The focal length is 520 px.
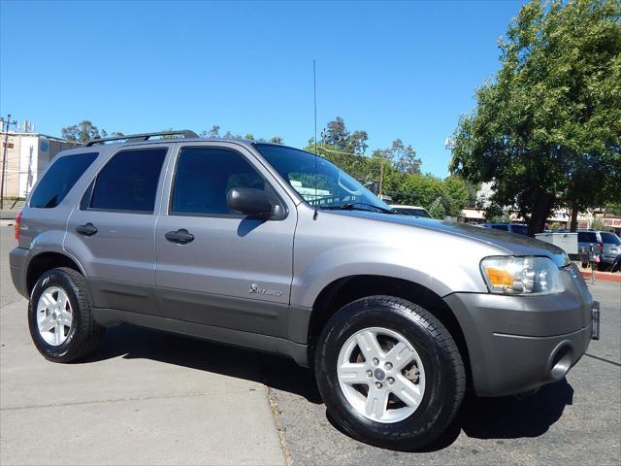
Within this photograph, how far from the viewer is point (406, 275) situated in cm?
290

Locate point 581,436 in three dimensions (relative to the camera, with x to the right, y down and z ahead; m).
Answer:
(1.70, 1.27, 3.24)

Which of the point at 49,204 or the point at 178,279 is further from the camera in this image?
the point at 49,204

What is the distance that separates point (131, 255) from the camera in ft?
13.0

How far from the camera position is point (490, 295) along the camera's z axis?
8.99ft

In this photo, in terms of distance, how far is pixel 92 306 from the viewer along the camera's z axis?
4219mm

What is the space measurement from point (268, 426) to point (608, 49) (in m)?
16.8

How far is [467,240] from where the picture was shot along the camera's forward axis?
113 inches

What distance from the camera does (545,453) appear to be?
297 centimetres

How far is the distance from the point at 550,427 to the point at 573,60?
14.6m

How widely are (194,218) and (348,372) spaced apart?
154 cm

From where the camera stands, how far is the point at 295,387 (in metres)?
4.01

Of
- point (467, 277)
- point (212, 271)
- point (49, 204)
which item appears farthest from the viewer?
point (49, 204)

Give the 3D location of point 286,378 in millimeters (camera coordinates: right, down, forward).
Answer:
(-195, 1188, 4230)

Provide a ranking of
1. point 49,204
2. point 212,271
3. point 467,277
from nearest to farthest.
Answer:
point 467,277 → point 212,271 → point 49,204

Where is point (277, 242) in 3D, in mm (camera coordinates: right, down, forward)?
(-209, 59, 3322)

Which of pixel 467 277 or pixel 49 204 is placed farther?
pixel 49 204

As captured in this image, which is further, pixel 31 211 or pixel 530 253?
pixel 31 211

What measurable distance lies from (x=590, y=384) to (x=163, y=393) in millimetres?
3419

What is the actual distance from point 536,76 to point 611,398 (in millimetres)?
13506

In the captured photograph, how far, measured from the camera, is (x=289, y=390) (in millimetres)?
3928

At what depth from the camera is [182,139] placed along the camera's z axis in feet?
13.3

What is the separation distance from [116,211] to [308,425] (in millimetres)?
2256
